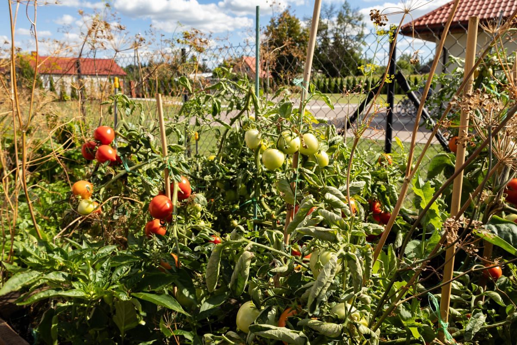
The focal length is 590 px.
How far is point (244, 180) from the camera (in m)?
2.66
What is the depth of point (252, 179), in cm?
267.0
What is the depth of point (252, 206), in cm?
278.8
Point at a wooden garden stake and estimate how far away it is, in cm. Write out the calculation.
Location: (165, 171)
Opposite edges: (157, 93), (179, 265)
Size in the image = sqrt((179 - 157)^2 + (265 - 93)^2) = 173 px
True size ≈ 74.5 cm
Depth = focal length * true size / size in the image = 590 * 74.5 / 173 = 254.1 cm
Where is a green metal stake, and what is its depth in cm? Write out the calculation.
Location: (256, 88)
Opposite edges: (255, 228), (258, 5)
Size in the image = sqrt((258 - 255)^2 + (228 - 5)^2) = 223 px
True size ≈ 125.8 cm
Depth = focal length * true size / size in the image = 590 * 125.8 / 223 = 332.8 cm
